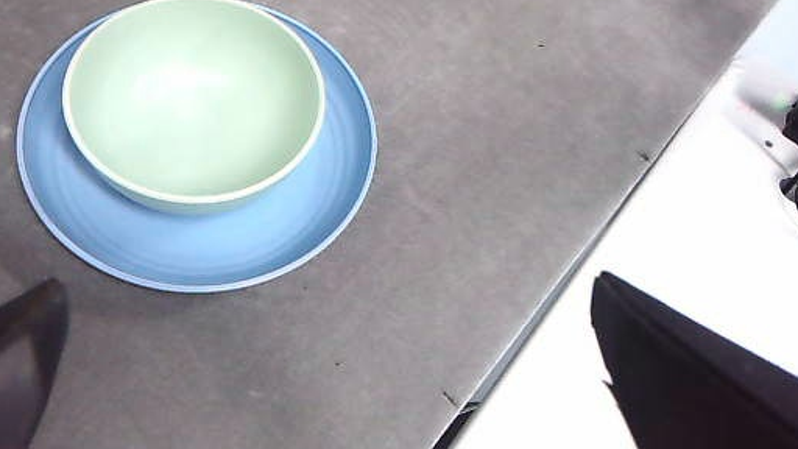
Is the arm lined up on the blue plate at (321, 203), give or take 5 centimeters? True or false?
False.
Is the arm lined up on the green bowl at (194, 102), give or take 4.9 centimeters? True or false?
False.
Find the distance between the blue plate at (321, 203) and the camera. I need it in cm. Number only.
40.7
How far ahead of your fingertips is the green bowl at (194, 102), counting only the way the gripper faces? I need it in cm. Number only.
30.5
